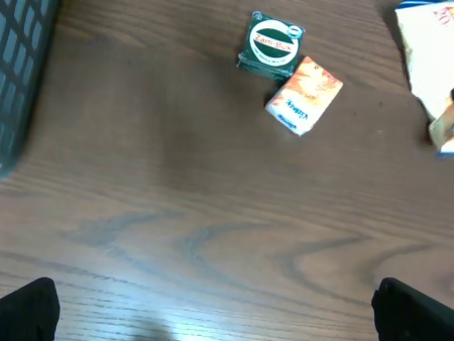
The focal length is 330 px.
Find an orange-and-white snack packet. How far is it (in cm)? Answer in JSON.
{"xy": [297, 106], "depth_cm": 35.4}
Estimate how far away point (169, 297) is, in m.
0.343
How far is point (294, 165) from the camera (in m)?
0.376
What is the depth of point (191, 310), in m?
0.344
